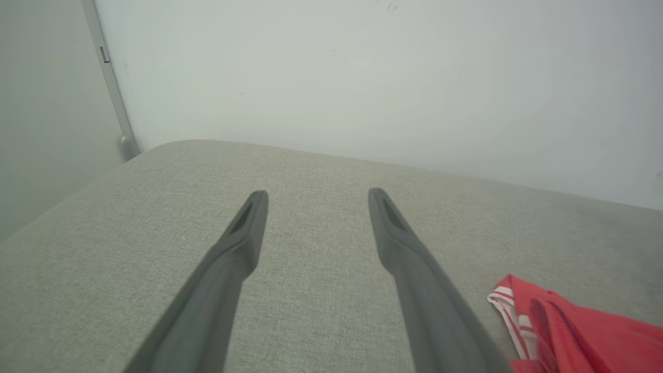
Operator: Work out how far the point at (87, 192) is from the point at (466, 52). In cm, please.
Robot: 68.6
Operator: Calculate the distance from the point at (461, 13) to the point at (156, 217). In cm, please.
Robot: 61.3
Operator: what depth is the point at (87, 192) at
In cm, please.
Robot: 31.9
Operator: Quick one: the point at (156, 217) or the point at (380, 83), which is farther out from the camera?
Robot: point at (380, 83)
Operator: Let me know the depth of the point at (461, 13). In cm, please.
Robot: 48.4
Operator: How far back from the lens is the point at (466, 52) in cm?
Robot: 51.5
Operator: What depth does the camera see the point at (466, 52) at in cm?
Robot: 51.5
